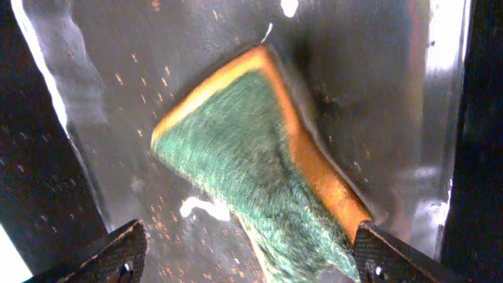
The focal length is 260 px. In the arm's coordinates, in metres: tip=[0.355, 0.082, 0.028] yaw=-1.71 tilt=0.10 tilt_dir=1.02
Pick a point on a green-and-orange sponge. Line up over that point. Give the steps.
Green-and-orange sponge: at (251, 158)
Where the gripper would land: (253, 202)
Offset right in the picture: about -0.002 m
Offset up in the picture: about 0.019 m
Picture right, in the arm's axes = (cos(yaw), sin(yaw)) = (cos(-1.71), sin(-1.71)) = (-0.139, -0.990)
Picture up, in the arm's axes = (-sin(yaw), cos(yaw)) = (0.990, -0.139)
Move = offset right * picture right + offset up * picture up = -0.002 * (-0.139, -0.990) + 0.019 * (0.990, -0.139) = (0.019, -0.001) m
Goal = tip + move = (0.355, 0.082) + (0.019, -0.001) = (0.374, 0.081) m
Distance to move = sqrt(0.019^2 + (-0.001)^2) = 0.019 m
Already lined up (within 0.02 m)? 0.019 < 0.02, so yes
